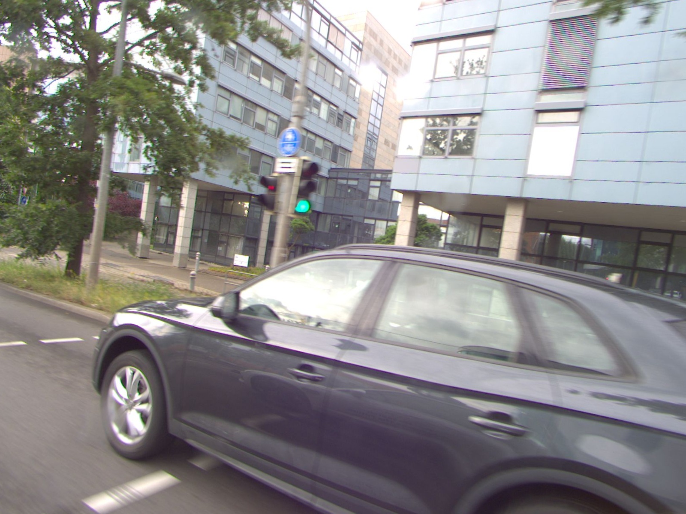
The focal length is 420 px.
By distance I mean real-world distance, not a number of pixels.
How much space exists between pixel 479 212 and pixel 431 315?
22407mm

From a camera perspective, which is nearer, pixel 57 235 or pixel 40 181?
pixel 57 235

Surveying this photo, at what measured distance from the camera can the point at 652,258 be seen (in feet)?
63.1

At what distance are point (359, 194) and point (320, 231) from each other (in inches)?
231

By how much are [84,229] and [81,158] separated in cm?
182

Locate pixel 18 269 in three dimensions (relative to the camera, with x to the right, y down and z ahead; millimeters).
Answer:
(-8802, 341, 11715)

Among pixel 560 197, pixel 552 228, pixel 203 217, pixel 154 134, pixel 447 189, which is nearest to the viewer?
pixel 154 134

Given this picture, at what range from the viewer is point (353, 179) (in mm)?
39988

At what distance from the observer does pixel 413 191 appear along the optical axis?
19.7m

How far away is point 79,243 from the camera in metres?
11.7

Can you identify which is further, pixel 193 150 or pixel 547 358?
pixel 193 150

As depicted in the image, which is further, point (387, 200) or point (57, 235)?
point (387, 200)

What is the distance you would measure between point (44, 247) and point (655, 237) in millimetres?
23497

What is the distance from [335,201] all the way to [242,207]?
892cm

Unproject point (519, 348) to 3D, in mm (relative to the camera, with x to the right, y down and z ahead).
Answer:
(1355, 675, 3192)

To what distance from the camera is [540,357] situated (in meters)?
3.08

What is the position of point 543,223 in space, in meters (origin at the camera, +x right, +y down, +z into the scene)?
(10.55, -1.68, 22.04)

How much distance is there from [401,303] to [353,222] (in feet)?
124

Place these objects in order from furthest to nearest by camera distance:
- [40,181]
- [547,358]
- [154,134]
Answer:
[40,181]
[154,134]
[547,358]

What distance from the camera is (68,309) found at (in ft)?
27.4

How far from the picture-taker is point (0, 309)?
769 cm

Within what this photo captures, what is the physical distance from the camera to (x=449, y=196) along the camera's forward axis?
764 inches

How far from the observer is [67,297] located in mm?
8902
